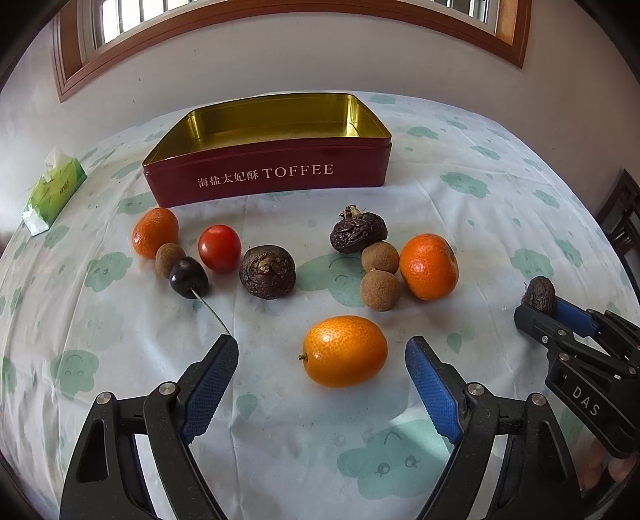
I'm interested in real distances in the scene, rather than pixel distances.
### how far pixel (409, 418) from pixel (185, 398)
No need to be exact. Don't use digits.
One hundred eight millimetres.

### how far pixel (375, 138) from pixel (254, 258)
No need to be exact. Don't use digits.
One hundred thirty-nine millimetres.

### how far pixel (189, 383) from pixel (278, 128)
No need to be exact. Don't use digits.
Three hundred thirty-three millimetres.

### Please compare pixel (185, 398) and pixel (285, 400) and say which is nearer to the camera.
Pixel (185, 398).

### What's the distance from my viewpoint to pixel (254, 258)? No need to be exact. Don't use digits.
One hundred forty-three millimetres.

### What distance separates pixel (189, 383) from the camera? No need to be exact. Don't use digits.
Seventy-two millimetres.

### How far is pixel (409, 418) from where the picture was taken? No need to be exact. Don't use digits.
One hundred eight millimetres.

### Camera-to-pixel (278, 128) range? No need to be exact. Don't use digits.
Three hundred two millimetres.

